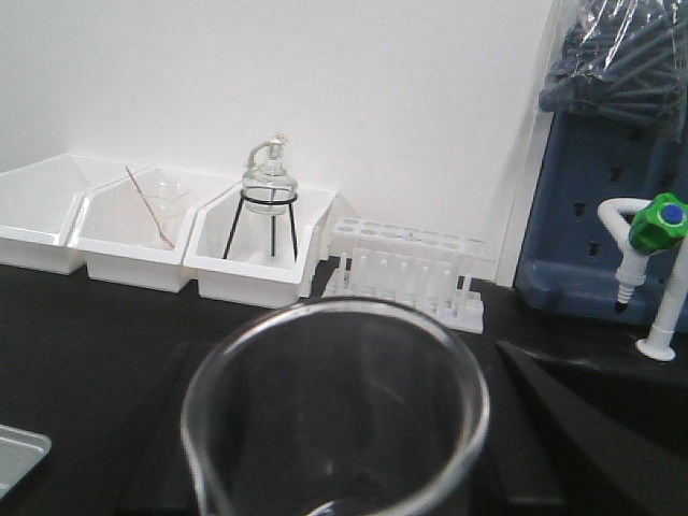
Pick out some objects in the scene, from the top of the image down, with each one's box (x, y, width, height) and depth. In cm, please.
- clear plastic bag: [540, 0, 148, 141], 65.5 cm
- dark blue plastic panel: [515, 114, 173, 211], 80.8 cm
- white plastic tray: [0, 155, 127, 119], 85.1 cm
- white plastic tray: [70, 168, 169, 124], 79.4 cm
- white plastic tray: [184, 185, 151, 122], 67.3 cm
- white faucet: [598, 198, 90, 163], 51.1 cm
- white plastic test tube rack: [325, 217, 169, 116], 73.0 cm
- gray flat tray: [0, 425, 52, 74], 43.7 cm

